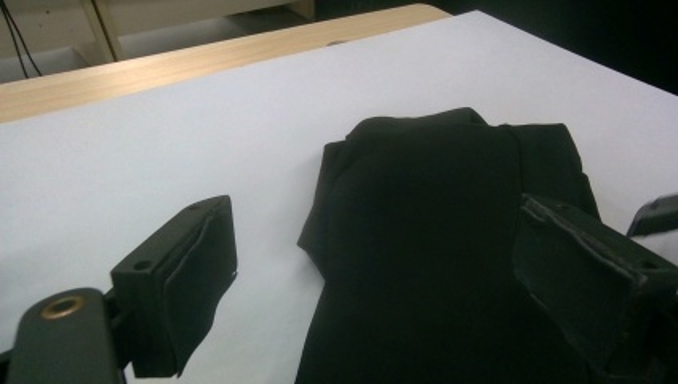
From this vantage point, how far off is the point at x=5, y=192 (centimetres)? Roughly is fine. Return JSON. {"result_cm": 20}
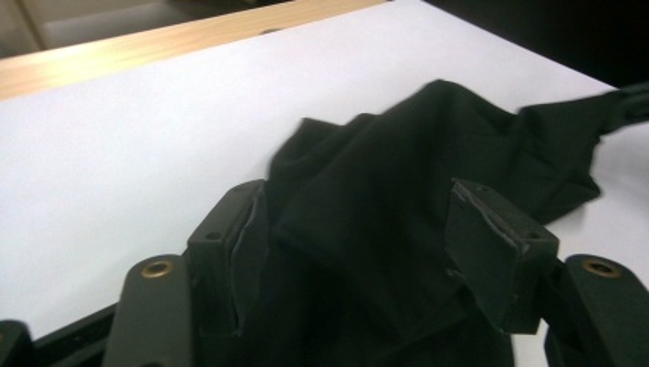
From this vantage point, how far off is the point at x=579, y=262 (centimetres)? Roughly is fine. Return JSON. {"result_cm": 6}
